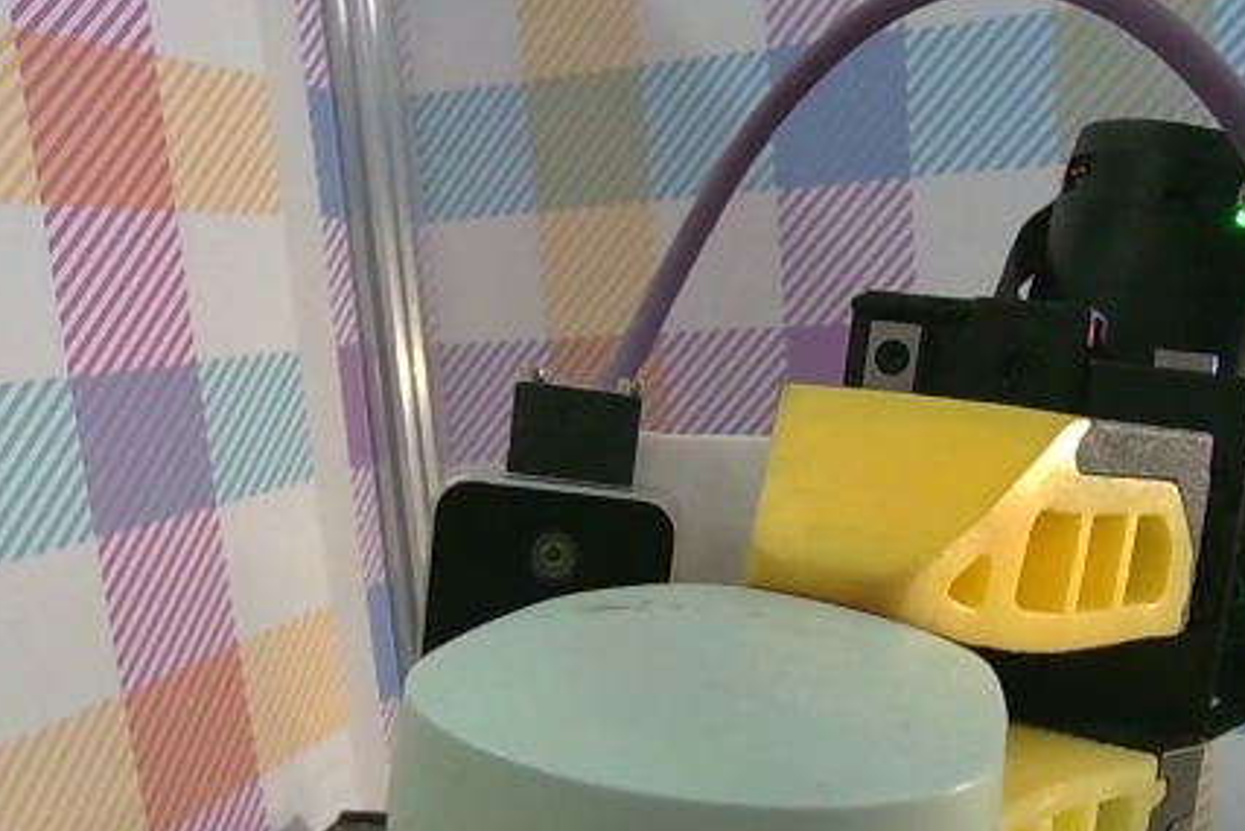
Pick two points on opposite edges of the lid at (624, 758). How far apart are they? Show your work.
True span ~ 3.8 cm
Edges: (399, 739), (997, 791)
Apparent span = sqrt((997 - 399)**2 + (791 - 739)**2) = 600 px
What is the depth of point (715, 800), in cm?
6.2
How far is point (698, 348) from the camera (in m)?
0.78
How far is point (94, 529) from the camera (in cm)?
61.6
